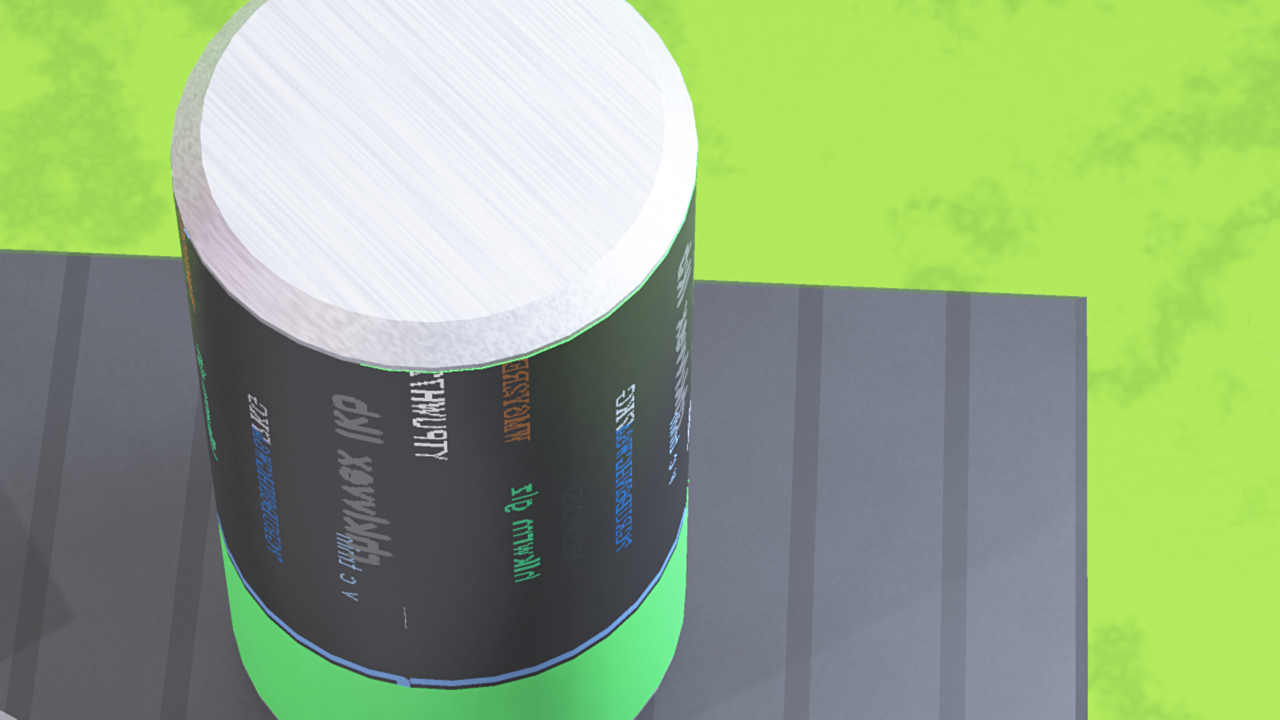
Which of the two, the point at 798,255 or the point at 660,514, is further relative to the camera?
the point at 798,255

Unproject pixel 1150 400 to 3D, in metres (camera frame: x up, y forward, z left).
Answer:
(-0.013, 1.459, -0.158)

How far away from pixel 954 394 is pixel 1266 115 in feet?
2.704

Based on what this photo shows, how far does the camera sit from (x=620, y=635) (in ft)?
2.138

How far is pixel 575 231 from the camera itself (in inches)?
22.85

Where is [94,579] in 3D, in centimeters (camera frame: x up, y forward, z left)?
(-3.2, 69.4, 8.0)

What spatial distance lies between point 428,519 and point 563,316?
4.2 centimetres

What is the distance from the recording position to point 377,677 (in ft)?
2.112

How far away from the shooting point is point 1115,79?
1.524m

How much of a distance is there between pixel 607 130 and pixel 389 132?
0.027 meters

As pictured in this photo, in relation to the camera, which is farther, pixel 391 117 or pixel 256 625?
pixel 256 625

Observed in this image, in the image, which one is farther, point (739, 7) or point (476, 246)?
point (739, 7)

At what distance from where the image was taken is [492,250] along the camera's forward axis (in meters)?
0.579

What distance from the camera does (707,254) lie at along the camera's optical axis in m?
1.487

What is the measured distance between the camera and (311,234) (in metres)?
0.580

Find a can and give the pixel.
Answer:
(444, 351)

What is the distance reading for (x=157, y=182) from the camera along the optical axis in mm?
1501
